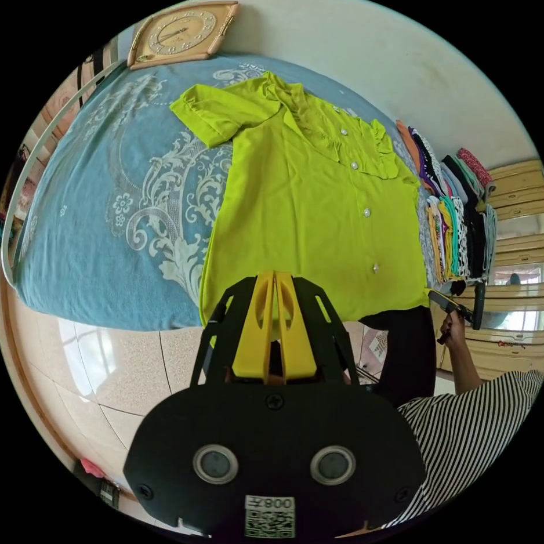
**Is the spot at <345, 280> in front of the spot at <269, 268>, as seen from the camera? (Y/N)**
N

**how far away is the spot at <297, 224> from the camera in this shot
Give it in centimeters. Roughly is fine.**
32

**Answer this for the image: the spot at <173, 181> closer to the camera than the spot at <370, 357>? (Y/N)**
Y

**From the spot at <173, 181>, how far is the spot at <211, 170>? Give it in centimeters. Roughly is fine.**
8

**Which one's nearer, the spot at <211, 170> or the spot at <373, 370>?**
spot at <211, 170>

**What distance separates the spot at <370, 357> from the spot at <345, 280>? Give it in centimeters. Roughly is fine.**
133

**Not the pixel distance, the real one: how far is the spot at <269, 268> from the spot at <373, 370>? Give it in centimeters. Roughly is fine.**
163

